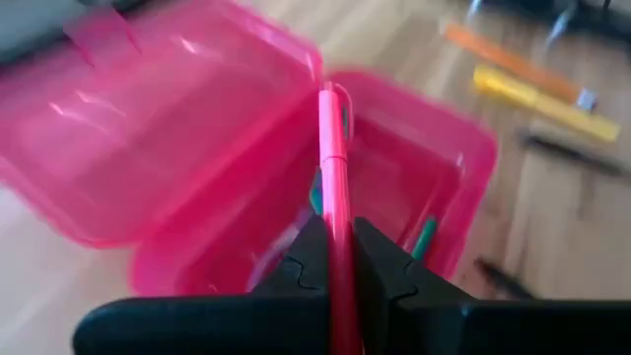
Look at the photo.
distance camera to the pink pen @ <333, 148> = 12.9 centimetres
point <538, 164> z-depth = 26.1 centimetres
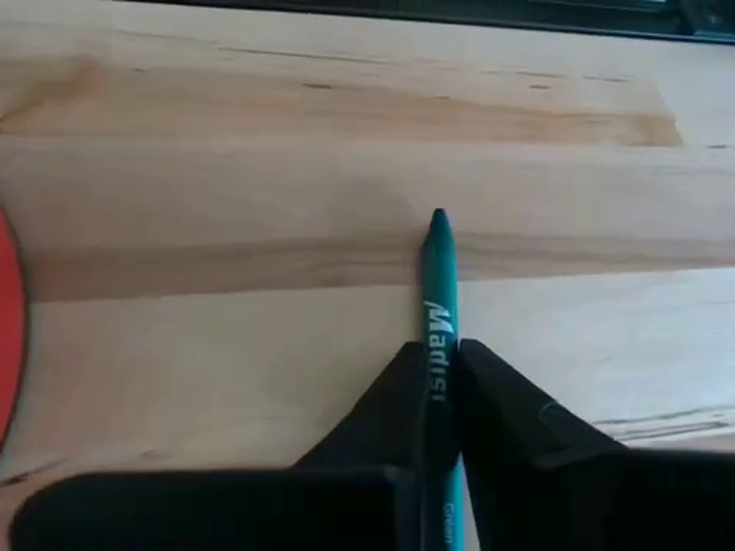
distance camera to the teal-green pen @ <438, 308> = 10.0 centimetres
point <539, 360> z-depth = 10.2 centimetres
